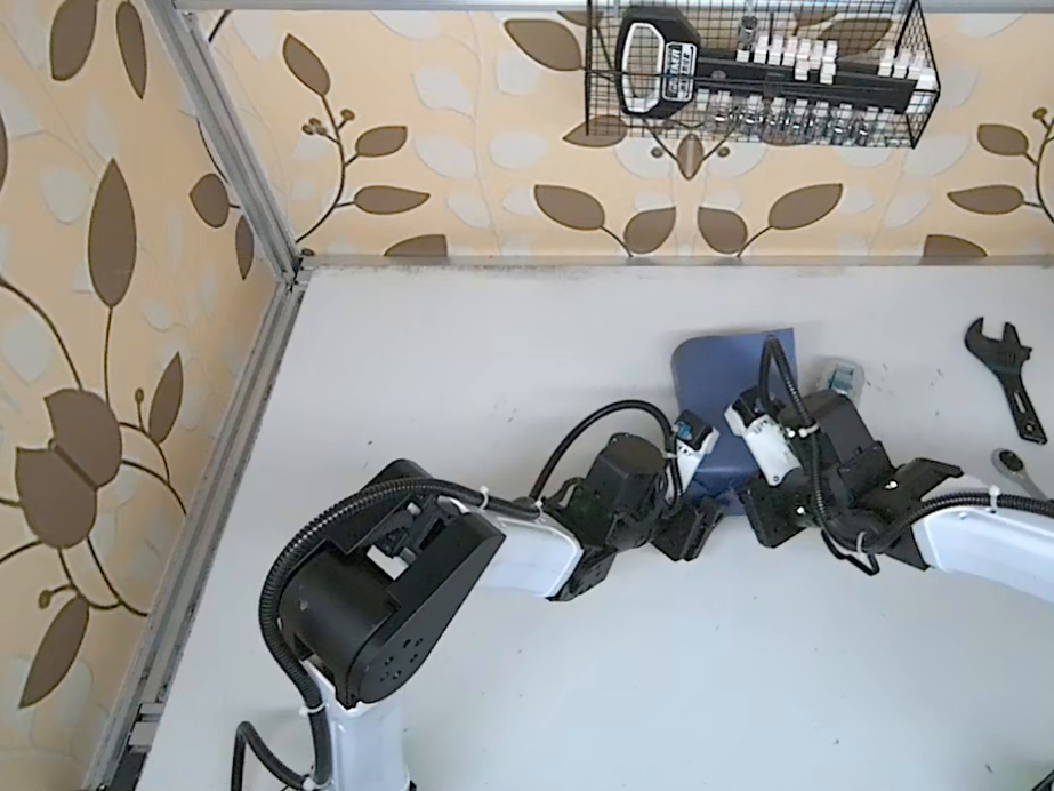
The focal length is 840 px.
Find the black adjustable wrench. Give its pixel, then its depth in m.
(1006, 354), 1.107 m
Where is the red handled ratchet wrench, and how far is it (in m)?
(1004, 458), 1.003 m
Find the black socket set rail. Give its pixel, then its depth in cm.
(664, 65), 85.1 cm
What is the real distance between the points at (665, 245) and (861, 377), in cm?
36.3
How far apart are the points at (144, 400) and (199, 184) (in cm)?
28.5
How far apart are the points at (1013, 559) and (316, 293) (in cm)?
99.8
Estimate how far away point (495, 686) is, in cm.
97.7
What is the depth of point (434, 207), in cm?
119.0
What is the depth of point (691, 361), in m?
1.060
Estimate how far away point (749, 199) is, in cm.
118.1
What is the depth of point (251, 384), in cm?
115.5
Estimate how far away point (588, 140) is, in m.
1.103
